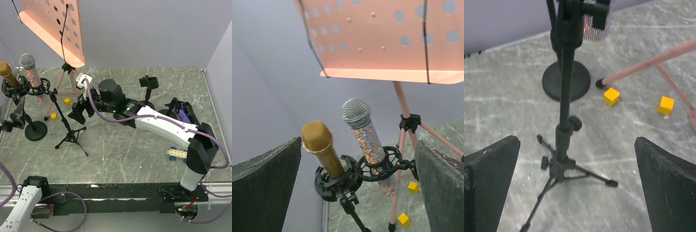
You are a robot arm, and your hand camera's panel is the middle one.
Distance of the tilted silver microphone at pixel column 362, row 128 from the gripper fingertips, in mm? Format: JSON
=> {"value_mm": 217}
